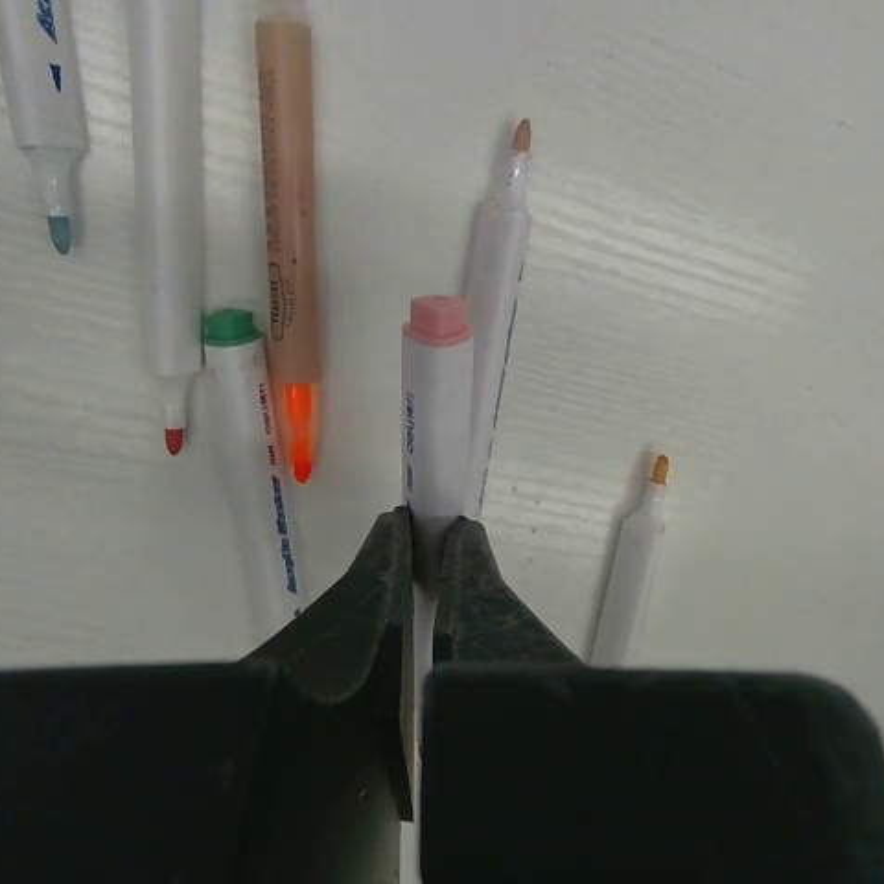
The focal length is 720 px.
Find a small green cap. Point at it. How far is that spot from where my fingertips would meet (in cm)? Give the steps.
Where the fingertips would meet: pixel (435, 531), depth ≈ 14.9 cm
Small green cap: pixel (227, 326), depth ≈ 16.1 cm
Ahead = object depth - fingertip depth = 16.1 - 14.9 = 1.2 cm
Right of the fingertips ≈ -4.7 cm
Down from the fingertips ≈ -4.4 cm
Distance = √(ahead² + right² + down²) = √(1.2² + (-4.7)² + (-4.4)²) = 6.5 cm
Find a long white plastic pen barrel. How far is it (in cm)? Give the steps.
Pixel: (35, 32)
Edge pixels: (11, 130), (83, 117)
Apparent size = √((83 - 11)² + (130 - 117)²) = 73 px
True size ≈ 1.4 cm
Distance from the camera = focal length × true size / apparent size = 720 × 1.4 / 73 = 13.8 cm
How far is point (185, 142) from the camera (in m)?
0.151
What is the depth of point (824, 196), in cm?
19.1
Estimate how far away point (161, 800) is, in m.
0.030
